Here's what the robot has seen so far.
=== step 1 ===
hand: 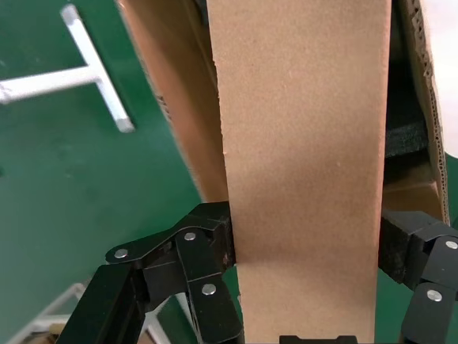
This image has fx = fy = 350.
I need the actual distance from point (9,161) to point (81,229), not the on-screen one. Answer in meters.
0.50
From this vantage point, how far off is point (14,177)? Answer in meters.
1.99
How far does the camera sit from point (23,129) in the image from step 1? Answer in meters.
1.80
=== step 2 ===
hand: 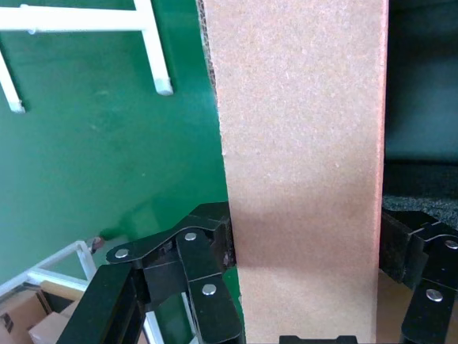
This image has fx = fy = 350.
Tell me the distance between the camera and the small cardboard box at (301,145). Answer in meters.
0.12
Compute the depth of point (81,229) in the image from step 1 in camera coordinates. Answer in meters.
2.00
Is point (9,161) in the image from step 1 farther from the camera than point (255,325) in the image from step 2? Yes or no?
yes
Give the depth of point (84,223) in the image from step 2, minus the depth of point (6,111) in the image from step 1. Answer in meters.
0.29
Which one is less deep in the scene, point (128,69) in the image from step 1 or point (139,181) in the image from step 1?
point (128,69) in the image from step 1
